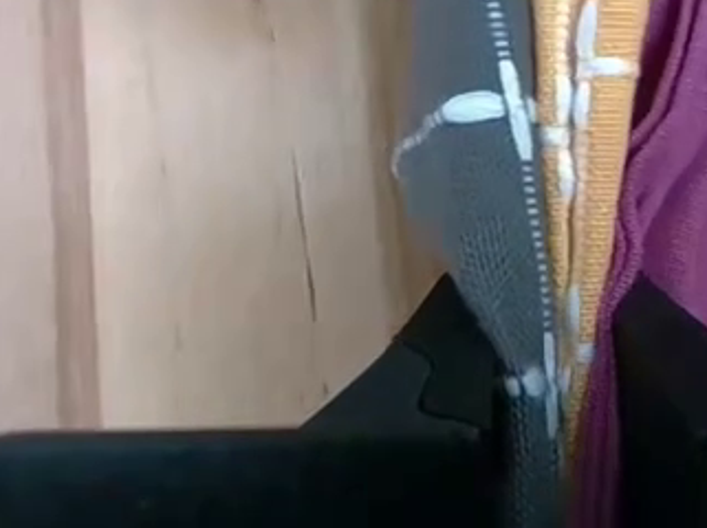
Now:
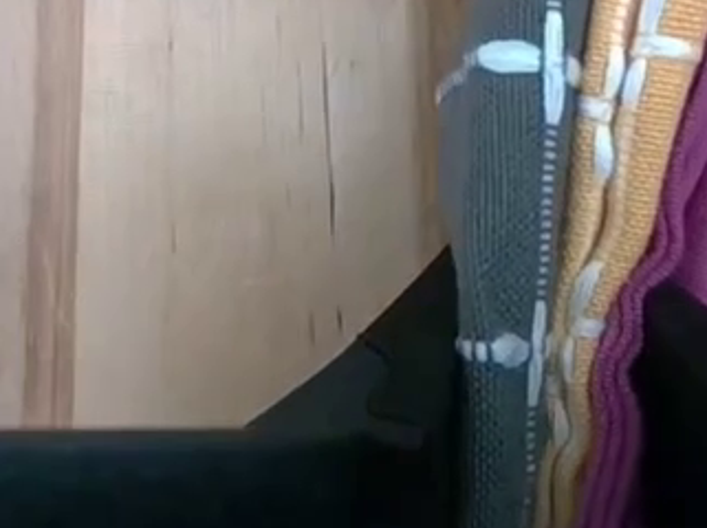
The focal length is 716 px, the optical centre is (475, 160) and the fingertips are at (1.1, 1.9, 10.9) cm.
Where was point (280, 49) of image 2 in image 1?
[256, 158]
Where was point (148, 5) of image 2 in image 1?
[142, 138]
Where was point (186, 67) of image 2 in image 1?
[176, 187]
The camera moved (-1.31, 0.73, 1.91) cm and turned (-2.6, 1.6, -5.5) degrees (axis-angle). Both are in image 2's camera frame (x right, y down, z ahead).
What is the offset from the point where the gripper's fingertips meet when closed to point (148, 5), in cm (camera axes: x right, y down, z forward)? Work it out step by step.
Same point in image 1: (142, 138)
Lens distortion: small
Without the rotation = (142, 138) rotated by (2.6, -1.6, 5.5) degrees = (121, 72)
Shift in y = 72 - 5 = 67 px
Pixels from centre = 72 - 160 = -88 px
Depth = (focal length * move down - pixels from centre * move ahead) / shift = (716 * 0.73 - (-88) * 1.91) / 67 = (522.68 - (-168.08)) / 67 = 690.76 / 67 = 10.3 cm
Right of the camera = (x - centre x) * depth / focal length = (148 - 475) * 10.3 / 716 = -4.7 cm
Down from the camera = (y - centre y) * depth / focal length = (5 - 160) * 10.3 / 716 = -2.2 cm
From the fingertips = (right, down, depth) - fingertips = (-4.7, -2.2, 10.3) - (1.1, 1.9, 10.9) = (-5.8, -4.1, -0.6) cm
Between the fingers? no
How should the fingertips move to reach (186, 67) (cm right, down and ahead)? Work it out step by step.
Same point in image 1: (176, 187)
Lens distortion: small
Without the rotation = (176, 187) rotated by (2.6, -1.6, 5.5) degrees = (153, 125)
Shift in y = 125 - 67 = 58 px
Pixels from centre = 125 - 160 = -35 px
Depth = (focal length * move down - pixels from centre * move ahead) / shift = (716 * 0.73 - (-35) * 1.91) / 58 = (522.68 - (-66.85)) / 58 = 589.53 / 58 = 10.2 cm
Right of the camera = (x - centre x) * depth / focal length = (186 - 475) * 10.2 / 716 = -4.1 cm
Down from the camera = (y - centre y) * depth / focal length = (67 - 160) * 10.2 / 716 = -1.3 cm
From the fingertips = (right, down, depth) - fingertips = (-4.1, -1.3, 10.2) - (1.1, 1.9, 10.9) = (-5.2, -3.2, -0.7) cm
Between the fingers? no
